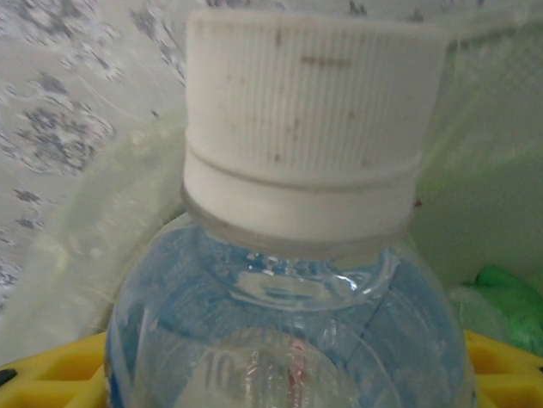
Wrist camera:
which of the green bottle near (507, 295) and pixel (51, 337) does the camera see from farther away The green bottle near (507, 295)
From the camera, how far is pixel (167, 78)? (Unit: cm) 17.2 centimeters
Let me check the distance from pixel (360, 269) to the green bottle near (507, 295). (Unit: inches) 6.8 inches
